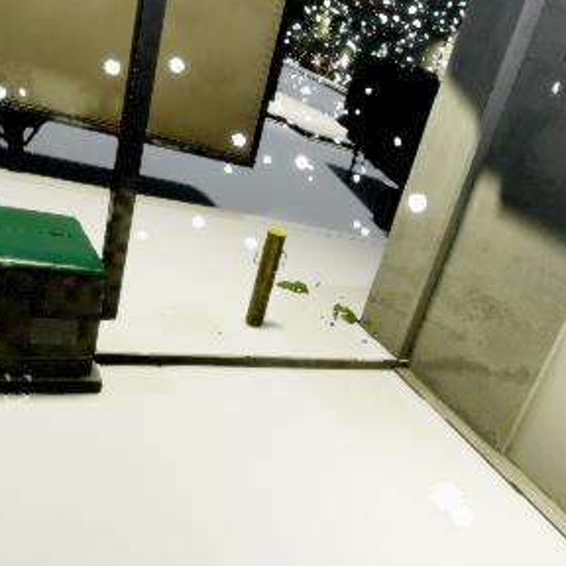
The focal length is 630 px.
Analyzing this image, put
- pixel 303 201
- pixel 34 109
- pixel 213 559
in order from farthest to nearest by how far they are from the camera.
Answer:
pixel 303 201, pixel 34 109, pixel 213 559

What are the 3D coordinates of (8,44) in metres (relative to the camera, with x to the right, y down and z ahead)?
(-3.39, -2.95, 9.82)

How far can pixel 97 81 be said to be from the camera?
408 inches

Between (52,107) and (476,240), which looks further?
(52,107)

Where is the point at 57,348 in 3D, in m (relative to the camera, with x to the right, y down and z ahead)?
(-1.81, 0.61, 5.73)

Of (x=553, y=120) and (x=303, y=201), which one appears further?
(x=303, y=201)

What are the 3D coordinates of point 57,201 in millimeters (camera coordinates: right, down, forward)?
(-3033, -1019, 10091)

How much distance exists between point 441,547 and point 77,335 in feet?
11.6

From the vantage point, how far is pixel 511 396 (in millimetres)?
6489

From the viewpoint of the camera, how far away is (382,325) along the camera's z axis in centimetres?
835

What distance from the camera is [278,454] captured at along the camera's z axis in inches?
223

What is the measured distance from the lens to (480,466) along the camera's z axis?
630 cm

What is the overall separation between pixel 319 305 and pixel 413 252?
5.83ft

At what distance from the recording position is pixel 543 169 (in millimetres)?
6499

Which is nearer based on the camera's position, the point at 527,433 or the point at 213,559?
the point at 213,559

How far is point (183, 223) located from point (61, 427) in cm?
589

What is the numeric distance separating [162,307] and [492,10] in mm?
4905

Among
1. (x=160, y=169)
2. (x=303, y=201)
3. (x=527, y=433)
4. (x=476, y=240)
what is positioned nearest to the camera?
(x=527, y=433)

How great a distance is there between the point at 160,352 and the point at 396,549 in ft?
10.3

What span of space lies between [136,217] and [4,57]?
245 centimetres

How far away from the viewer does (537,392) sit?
6.28 m

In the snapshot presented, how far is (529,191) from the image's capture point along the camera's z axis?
6.63 meters

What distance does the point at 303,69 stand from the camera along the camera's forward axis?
78071 millimetres
